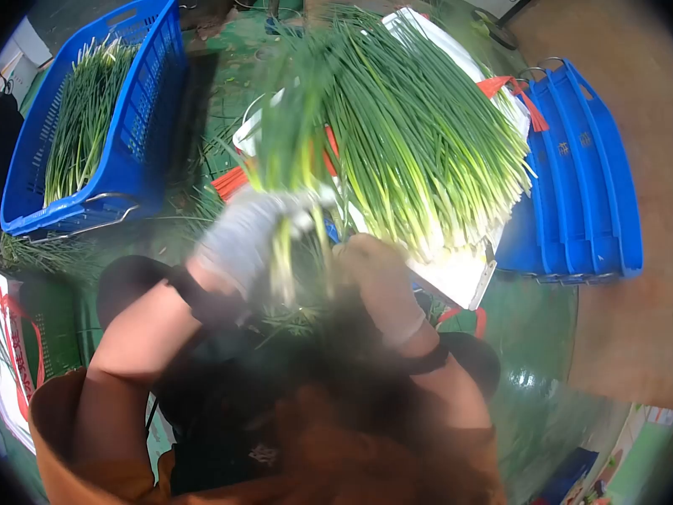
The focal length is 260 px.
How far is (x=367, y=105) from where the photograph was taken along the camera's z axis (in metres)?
0.34

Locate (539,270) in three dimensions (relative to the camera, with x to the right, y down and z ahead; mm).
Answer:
(561, 48, 553)

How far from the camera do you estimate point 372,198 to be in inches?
14.05

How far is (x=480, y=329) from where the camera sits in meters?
0.79

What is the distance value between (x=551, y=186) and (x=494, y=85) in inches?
11.85

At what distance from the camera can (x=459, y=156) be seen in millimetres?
356

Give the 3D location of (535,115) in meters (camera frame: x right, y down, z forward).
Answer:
(0.526, -0.366, 0.460)

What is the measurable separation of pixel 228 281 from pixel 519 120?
734 millimetres

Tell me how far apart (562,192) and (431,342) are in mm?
564

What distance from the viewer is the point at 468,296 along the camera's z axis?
36.8 cm

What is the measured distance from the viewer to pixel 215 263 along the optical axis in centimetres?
19.6

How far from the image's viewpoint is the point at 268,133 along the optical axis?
24.8 centimetres

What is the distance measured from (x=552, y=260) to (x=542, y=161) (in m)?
0.28

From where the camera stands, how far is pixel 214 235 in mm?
204

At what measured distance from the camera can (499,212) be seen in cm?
36.8

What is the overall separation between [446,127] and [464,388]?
1.243 feet

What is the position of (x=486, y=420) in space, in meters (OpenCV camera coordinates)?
(0.188, 0.212, 0.234)
